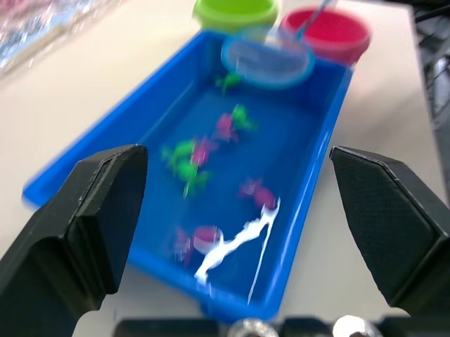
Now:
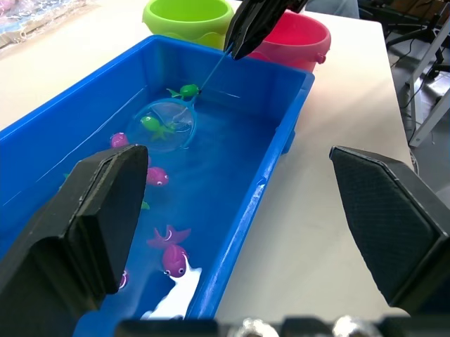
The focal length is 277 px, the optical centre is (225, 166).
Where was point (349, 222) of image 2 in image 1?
on the gripper
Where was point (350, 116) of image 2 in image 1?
[385, 107]
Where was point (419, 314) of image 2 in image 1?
on the gripper
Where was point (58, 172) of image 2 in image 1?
hidden
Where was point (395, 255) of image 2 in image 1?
on the gripper
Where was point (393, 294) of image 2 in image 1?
on the gripper
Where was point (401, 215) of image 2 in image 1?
on the gripper
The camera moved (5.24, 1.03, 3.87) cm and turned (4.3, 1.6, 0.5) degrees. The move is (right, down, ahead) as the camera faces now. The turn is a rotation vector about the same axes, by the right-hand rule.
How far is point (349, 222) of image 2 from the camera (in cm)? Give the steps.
Match in image 1: it moves with the camera, so can't triangulate
Depth ≈ 8.9 cm
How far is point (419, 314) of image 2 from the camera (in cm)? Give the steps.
Match in image 1: it moves with the camera, so can't triangulate
Depth ≈ 6.2 cm
